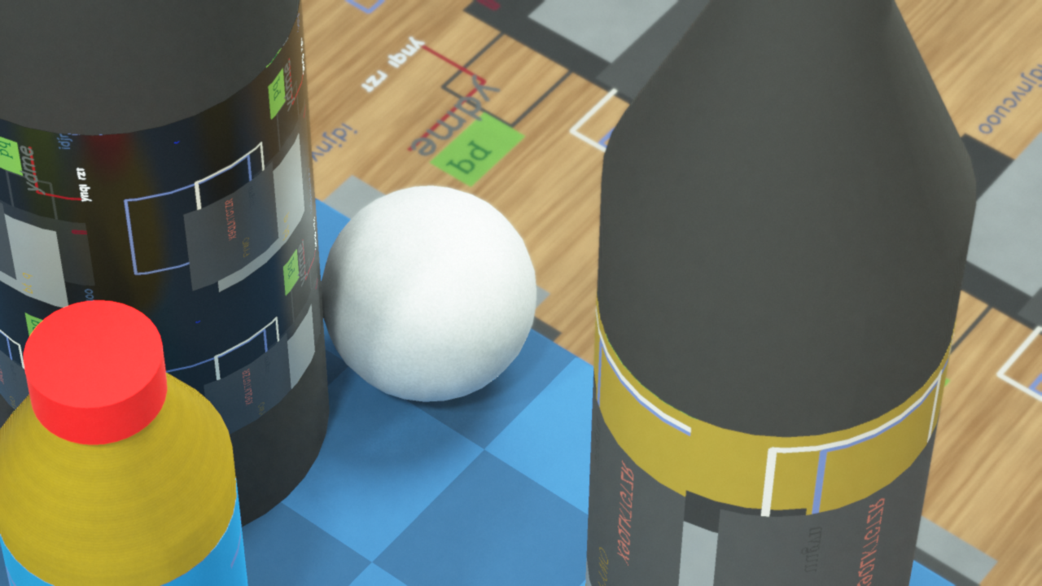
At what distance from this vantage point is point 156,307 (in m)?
0.717

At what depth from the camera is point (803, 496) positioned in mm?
640

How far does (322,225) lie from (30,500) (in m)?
0.201

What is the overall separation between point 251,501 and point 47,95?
0.162 meters

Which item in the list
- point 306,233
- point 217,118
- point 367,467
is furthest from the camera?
point 367,467

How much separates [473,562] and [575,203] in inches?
49.76

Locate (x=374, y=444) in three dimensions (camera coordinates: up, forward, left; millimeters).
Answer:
(-40, 811, 39)

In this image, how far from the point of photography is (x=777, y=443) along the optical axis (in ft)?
2.054

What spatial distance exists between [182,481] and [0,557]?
0.125 meters

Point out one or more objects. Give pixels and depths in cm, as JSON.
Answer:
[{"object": "ball", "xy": [428, 294], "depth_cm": 77.9}]

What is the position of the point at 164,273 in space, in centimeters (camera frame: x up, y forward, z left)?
(0.4, 70.9, 8.2)

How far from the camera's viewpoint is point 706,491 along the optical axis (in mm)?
644

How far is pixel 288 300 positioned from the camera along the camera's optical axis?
0.748 metres

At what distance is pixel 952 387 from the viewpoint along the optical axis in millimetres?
1945

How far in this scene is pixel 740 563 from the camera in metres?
0.659

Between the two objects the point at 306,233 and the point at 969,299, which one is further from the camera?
the point at 969,299

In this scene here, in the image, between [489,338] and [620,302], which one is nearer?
[620,302]

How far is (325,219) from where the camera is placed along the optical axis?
0.862m
